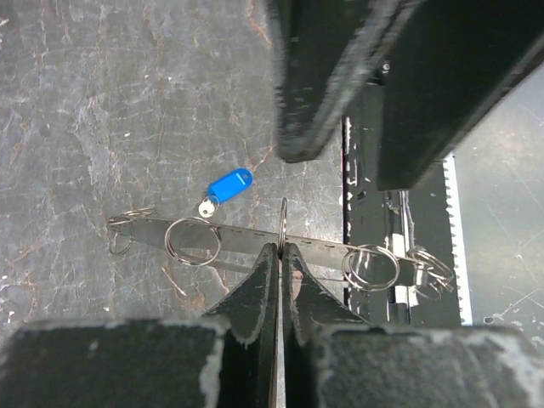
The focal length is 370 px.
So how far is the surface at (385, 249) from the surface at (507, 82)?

My estimate is 26.9 centimeters.

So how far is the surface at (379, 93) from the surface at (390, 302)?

My estimate is 23.9 centimeters.

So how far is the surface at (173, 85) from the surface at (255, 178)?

My estimate is 13.8 centimeters.

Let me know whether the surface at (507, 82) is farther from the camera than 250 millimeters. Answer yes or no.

No

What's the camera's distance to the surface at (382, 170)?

12.7 centimeters, roughly.

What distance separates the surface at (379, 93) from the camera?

43.0 centimeters.

